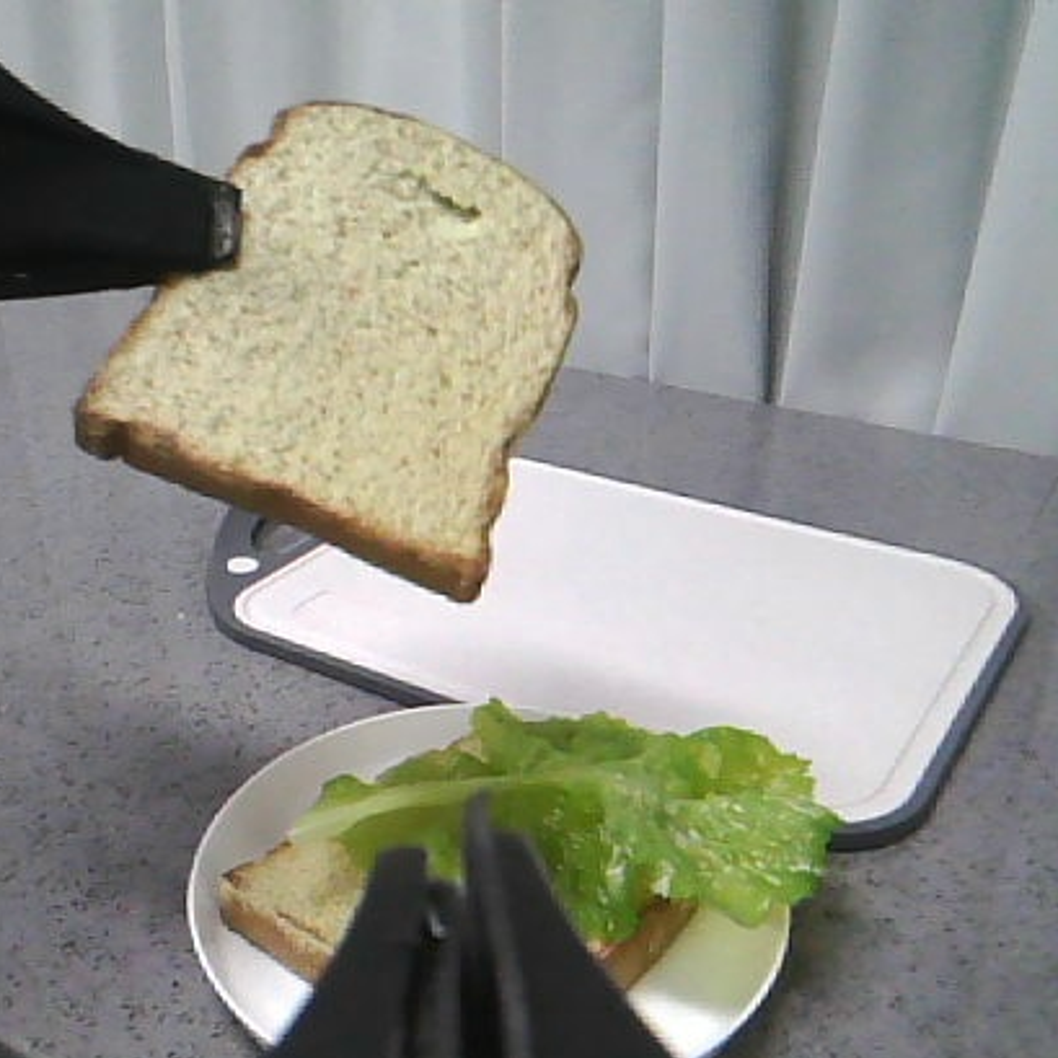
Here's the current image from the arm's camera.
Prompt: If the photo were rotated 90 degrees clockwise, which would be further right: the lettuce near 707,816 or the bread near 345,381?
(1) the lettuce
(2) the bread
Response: (2) the bread

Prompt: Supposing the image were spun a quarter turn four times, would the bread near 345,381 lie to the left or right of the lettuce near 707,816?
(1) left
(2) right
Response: (1) left

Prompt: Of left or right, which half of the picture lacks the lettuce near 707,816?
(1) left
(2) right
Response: (1) left

